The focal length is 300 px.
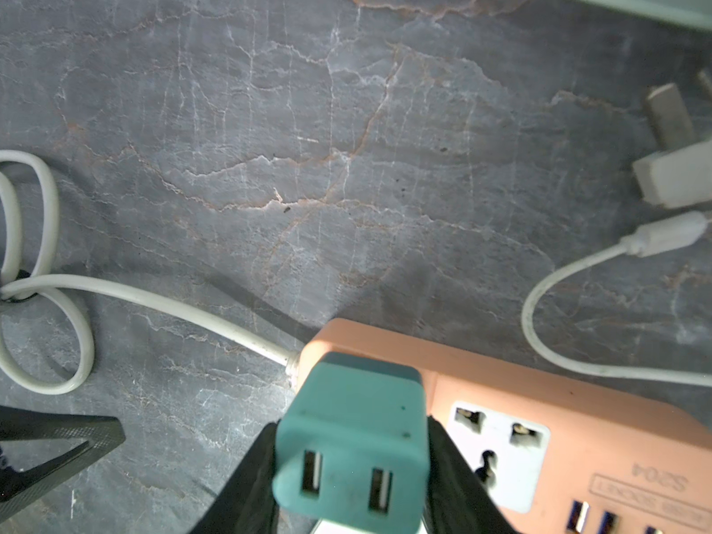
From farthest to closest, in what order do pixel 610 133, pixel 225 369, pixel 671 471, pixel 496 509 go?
pixel 225 369 → pixel 610 133 → pixel 671 471 → pixel 496 509

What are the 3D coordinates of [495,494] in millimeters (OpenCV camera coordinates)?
(52, 78, 112)

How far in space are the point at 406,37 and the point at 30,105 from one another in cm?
24.7

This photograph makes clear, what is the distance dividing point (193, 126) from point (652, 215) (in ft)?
0.713

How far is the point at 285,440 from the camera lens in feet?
0.258

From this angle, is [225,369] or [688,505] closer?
[688,505]

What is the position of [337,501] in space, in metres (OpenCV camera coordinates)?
(-0.005, 0.057, 0.078)

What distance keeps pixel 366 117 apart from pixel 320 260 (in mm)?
68

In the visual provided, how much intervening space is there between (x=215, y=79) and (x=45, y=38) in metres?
0.131

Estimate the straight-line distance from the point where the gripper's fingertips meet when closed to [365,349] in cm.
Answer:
3.3

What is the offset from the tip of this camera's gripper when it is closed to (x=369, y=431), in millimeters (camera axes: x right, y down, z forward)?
(4, -10, -17)

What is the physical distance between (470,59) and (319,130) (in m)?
0.072

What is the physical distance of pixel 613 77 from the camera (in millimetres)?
115

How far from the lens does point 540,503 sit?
4.26 inches

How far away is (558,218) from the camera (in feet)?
0.410

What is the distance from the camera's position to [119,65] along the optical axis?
0.173 metres

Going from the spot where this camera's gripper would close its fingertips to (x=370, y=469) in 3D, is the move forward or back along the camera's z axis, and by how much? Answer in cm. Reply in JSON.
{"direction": "back", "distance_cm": 2.0}

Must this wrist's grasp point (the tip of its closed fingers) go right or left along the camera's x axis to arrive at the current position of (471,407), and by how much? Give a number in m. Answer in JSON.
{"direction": "right", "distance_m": 0.043}

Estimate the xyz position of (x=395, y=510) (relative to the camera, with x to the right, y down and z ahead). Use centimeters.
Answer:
(1.0, 5.7, 7.6)

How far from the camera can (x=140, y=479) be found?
21.0cm

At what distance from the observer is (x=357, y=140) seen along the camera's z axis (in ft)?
0.468

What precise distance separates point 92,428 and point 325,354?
5.61 inches

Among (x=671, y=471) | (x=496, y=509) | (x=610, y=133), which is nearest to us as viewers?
(x=496, y=509)

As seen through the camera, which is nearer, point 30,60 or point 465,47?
point 465,47

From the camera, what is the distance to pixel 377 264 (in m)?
0.147

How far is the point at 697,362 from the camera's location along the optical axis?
0.119 meters

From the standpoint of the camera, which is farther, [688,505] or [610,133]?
[610,133]
